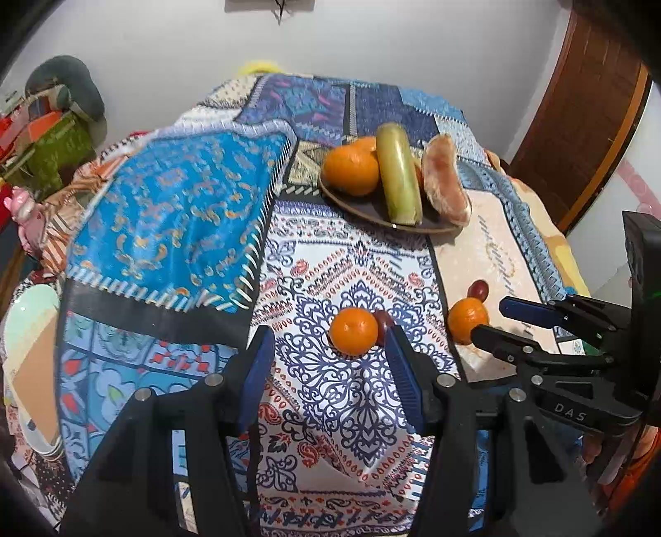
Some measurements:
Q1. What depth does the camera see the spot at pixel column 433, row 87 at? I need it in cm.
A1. Around 118.6 centimeters

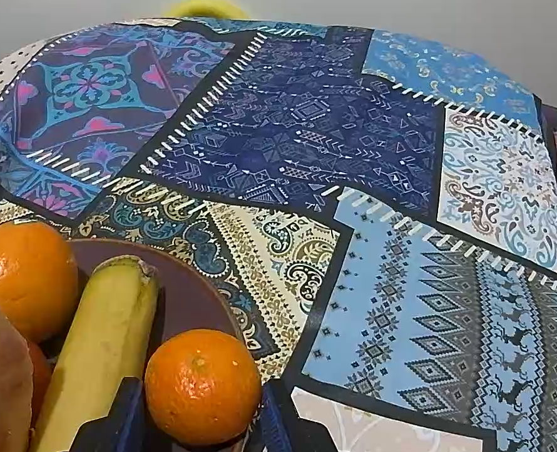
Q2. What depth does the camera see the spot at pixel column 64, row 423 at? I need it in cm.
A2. Around 9.2 centimeters

